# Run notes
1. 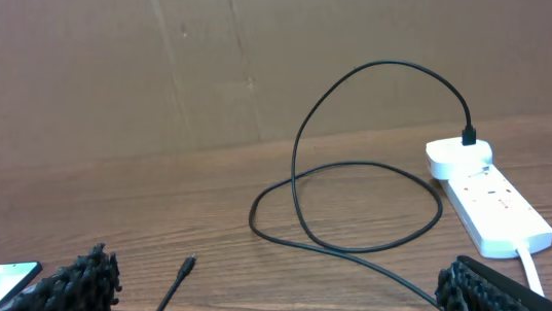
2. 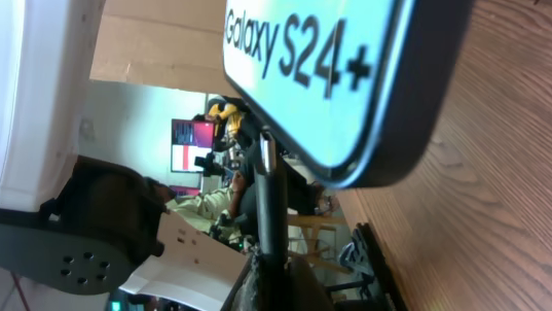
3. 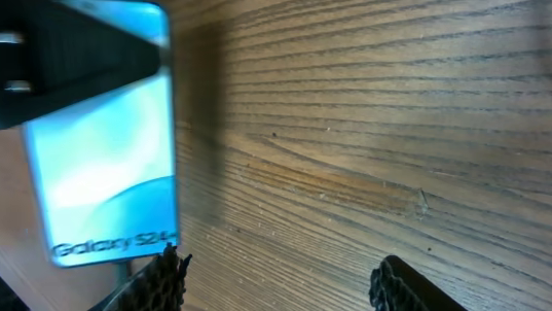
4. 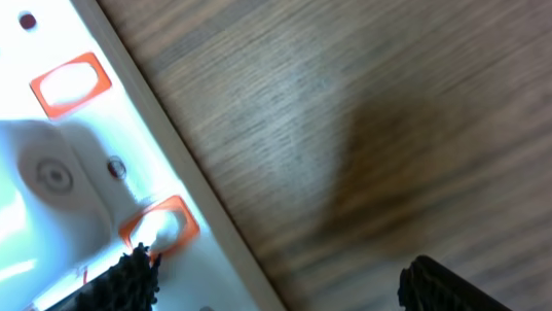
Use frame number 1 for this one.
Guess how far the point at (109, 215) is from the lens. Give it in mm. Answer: 525mm
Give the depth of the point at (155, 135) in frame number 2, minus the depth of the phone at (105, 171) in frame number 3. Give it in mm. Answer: 3511mm
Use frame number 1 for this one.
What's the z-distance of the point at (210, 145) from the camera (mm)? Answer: 692mm
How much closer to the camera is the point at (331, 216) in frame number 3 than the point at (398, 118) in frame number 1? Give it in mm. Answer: 394mm
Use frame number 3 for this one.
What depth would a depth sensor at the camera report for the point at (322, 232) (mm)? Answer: 213mm
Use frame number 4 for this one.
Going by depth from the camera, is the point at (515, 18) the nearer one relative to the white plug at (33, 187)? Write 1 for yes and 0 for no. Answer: 0
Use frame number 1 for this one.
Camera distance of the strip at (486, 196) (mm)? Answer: 346mm
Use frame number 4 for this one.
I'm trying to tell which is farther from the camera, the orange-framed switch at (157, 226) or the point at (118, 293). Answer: The orange-framed switch at (157, 226)
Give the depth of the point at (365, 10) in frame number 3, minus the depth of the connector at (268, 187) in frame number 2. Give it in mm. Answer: 84mm
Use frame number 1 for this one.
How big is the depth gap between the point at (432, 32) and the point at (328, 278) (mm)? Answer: 200mm
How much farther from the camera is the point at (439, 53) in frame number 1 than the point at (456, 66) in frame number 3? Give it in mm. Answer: 389mm
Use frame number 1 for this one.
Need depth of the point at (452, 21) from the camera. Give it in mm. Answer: 515mm
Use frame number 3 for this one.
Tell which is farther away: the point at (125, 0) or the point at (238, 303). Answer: The point at (238, 303)
